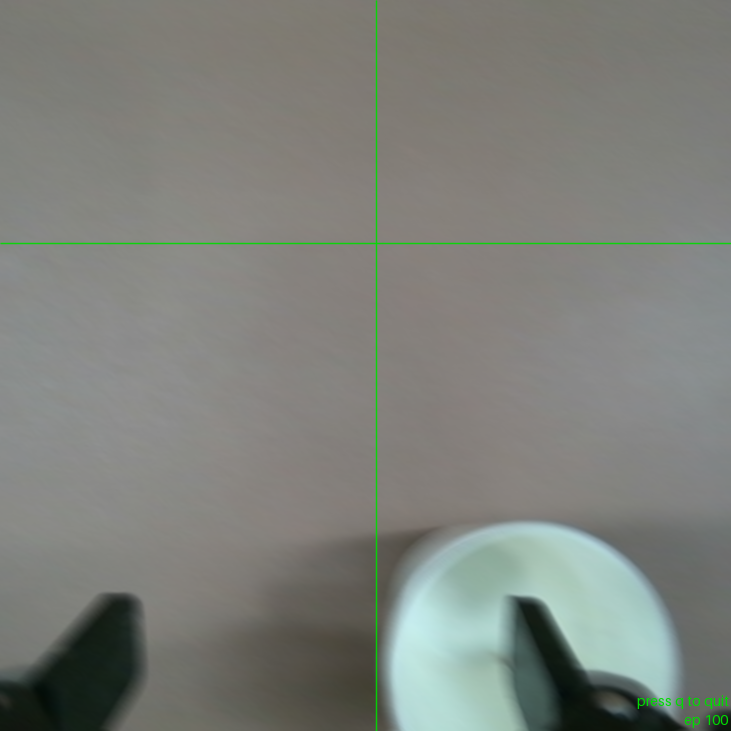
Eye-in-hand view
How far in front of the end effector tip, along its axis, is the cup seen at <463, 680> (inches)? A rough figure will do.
Roughly 3 in ahead of the tips.
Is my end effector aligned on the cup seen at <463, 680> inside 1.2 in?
No.
